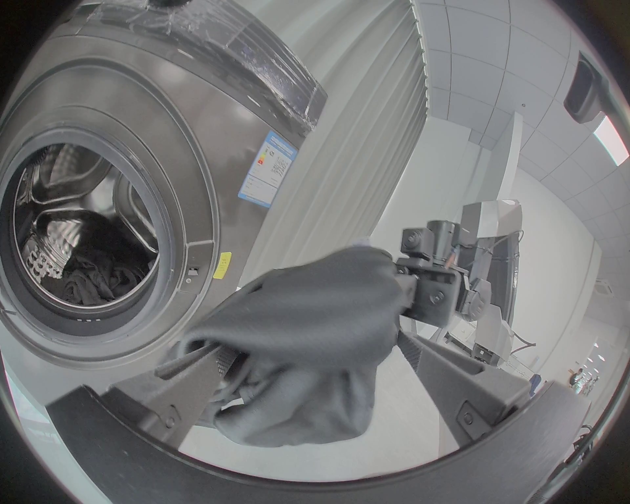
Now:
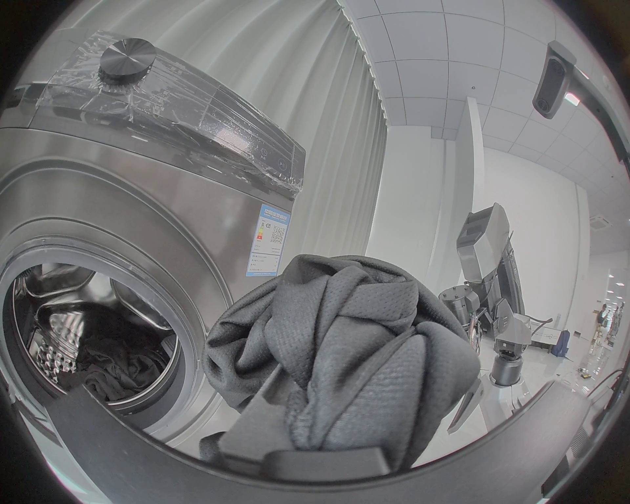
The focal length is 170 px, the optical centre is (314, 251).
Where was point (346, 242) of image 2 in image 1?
[354, 216]
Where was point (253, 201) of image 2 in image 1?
[261, 124]
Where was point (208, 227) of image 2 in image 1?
[212, 136]
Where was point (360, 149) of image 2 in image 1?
[392, 127]
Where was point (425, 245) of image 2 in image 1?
hidden
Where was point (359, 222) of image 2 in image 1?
[373, 202]
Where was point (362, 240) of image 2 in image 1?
[373, 217]
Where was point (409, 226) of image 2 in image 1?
[421, 220]
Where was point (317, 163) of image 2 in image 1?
[344, 128]
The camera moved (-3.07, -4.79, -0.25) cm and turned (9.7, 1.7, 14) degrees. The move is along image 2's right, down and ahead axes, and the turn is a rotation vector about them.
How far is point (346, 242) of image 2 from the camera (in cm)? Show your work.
Match in image 1: (354, 216)
Lens distortion: small
Corrected for the turn = (354, 216) rotated by (-9.7, -1.7, -14) degrees = (342, 237)
Parallax in y = 237 - 242 = -5 px, too small to triangulate
Depth ≈ 169.5 cm
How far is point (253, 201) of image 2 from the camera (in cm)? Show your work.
Match in image 1: (261, 124)
Lens distortion: too large to triangulate
Depth ≈ 22.2 cm
